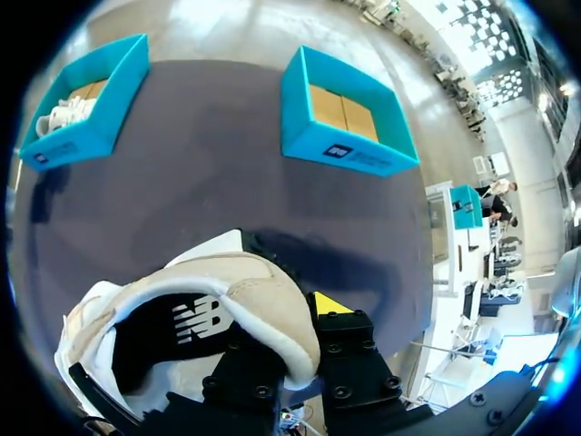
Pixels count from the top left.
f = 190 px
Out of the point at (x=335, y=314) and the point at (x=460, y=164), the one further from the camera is the point at (x=460, y=164).
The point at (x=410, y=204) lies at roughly 64 cm from the camera.
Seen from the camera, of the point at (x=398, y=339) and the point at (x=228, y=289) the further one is the point at (x=398, y=339).
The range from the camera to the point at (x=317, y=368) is 7 cm.
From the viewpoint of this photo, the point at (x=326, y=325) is 8 cm away.
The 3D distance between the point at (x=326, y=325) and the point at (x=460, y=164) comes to 552 cm.
